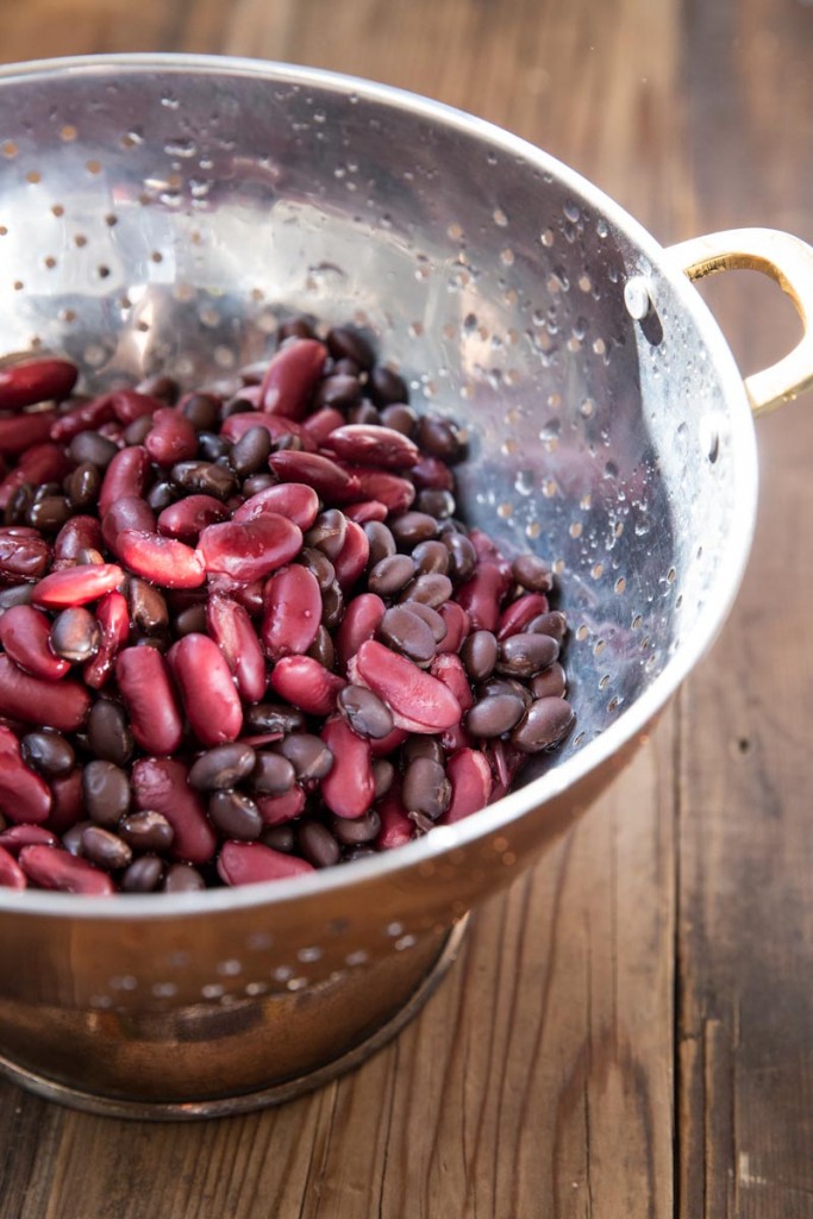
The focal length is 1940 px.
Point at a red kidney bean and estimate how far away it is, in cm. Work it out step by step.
Position in the image: (174, 806)
Endpoints: (144, 758), (208, 860)
Size in pixels = √((208 - 144)² + (860 - 758)²) = 120 px
Real size ≈ 1.7 cm
Distance = focal length × real size / size in pixels = 1940 × 1.7 / 120 = 27.5 cm
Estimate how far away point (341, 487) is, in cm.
31.7
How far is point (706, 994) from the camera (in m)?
0.327
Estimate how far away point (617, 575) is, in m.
0.311
